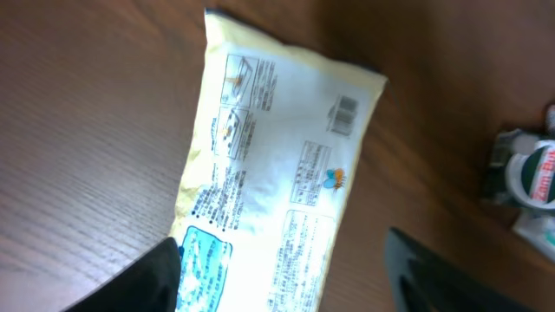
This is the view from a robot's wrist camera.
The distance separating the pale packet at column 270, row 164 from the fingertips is 103 millimetres.
